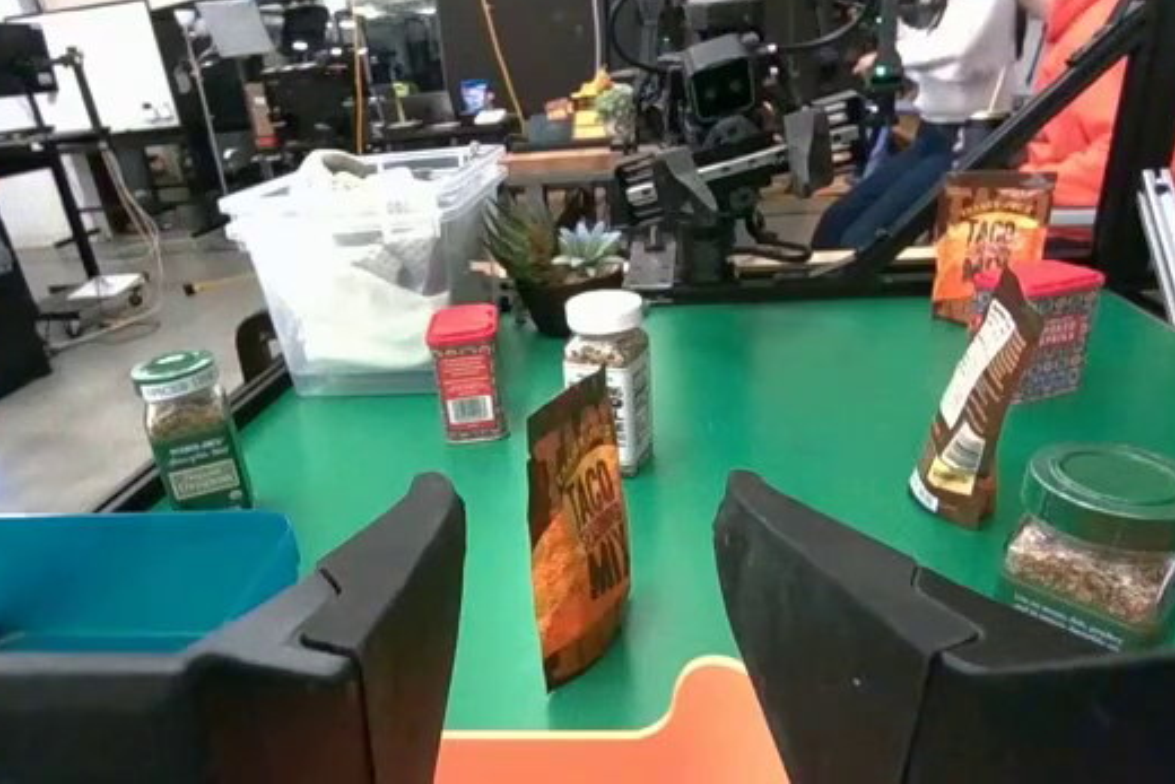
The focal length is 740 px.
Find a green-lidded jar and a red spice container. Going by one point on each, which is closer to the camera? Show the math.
Green-lidded jar: at (1097, 568), depth ≈ 22.9 cm
Red spice container: at (464, 324), depth ≈ 52.0 cm
Depths: 22.9 < 52.0
Answer: green-lidded jar
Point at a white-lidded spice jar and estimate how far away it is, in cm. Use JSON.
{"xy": [606, 310], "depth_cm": 42.3}
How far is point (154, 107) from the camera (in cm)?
439.9
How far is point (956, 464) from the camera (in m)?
0.38
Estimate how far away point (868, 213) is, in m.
2.27
